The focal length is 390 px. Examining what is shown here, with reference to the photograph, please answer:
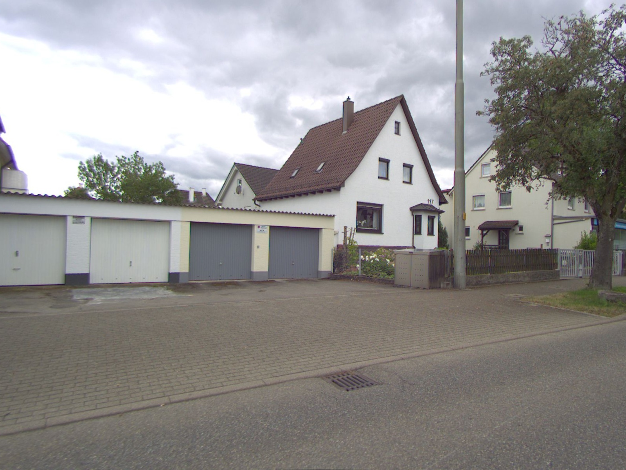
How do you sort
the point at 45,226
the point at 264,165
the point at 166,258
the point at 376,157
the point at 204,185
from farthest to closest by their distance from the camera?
the point at 204,185
the point at 264,165
the point at 376,157
the point at 166,258
the point at 45,226

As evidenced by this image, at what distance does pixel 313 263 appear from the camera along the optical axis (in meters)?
16.9

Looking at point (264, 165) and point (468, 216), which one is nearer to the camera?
point (468, 216)

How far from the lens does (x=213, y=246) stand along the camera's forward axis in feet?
48.6

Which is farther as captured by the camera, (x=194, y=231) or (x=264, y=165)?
(x=264, y=165)

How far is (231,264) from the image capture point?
15.1 meters

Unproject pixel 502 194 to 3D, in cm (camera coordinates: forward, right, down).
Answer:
(3144, 1569, -319)

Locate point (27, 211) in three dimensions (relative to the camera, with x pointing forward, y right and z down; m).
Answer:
(11.97, -8.67, -0.68)

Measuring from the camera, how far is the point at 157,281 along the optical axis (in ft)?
44.1

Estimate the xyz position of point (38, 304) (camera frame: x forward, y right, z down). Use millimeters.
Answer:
(8463, -5914, 1431)

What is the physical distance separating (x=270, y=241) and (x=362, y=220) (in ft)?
39.3

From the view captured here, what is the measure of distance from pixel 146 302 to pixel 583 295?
10897 millimetres

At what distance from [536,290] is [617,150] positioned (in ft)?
13.8

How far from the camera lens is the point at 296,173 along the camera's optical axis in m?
25.3

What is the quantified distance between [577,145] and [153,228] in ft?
45.0

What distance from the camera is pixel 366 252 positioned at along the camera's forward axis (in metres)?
19.4

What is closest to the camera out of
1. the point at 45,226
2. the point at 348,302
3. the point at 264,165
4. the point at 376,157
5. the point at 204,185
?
the point at 348,302

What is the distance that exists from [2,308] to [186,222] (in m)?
6.86

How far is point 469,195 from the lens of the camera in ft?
111

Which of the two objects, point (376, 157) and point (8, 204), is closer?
point (8, 204)

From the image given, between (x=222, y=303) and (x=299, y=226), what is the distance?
8.65 m

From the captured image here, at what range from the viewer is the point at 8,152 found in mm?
22480

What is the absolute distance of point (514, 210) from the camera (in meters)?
30.4
